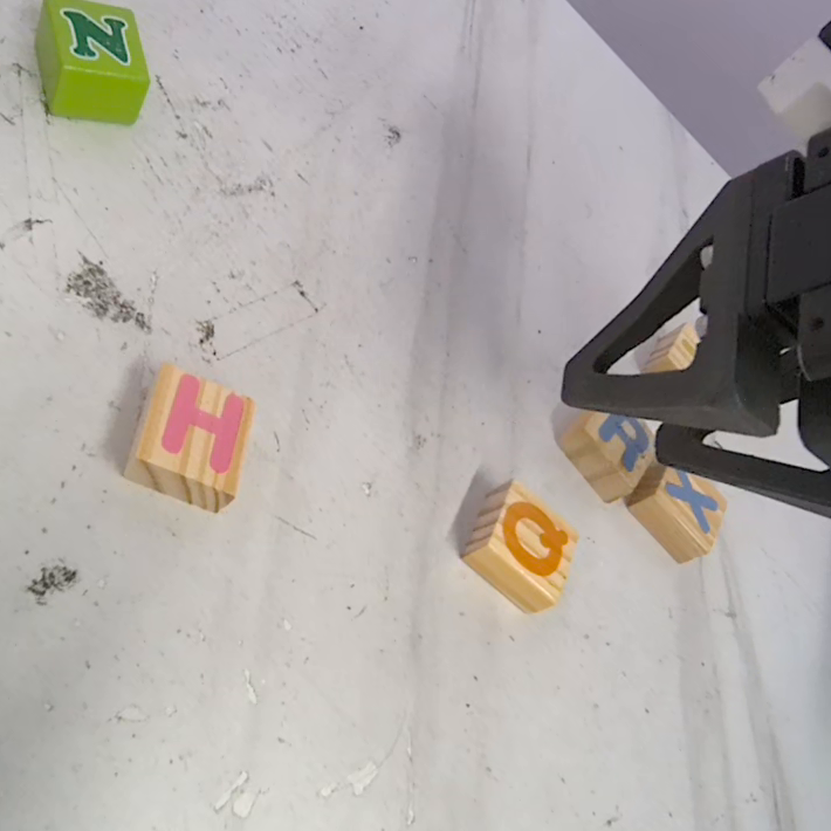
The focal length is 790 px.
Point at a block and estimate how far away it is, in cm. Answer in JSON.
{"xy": [87, 36], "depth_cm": 24.5}
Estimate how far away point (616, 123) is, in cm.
41.8
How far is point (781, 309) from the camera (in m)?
0.199
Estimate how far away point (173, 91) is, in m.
0.280
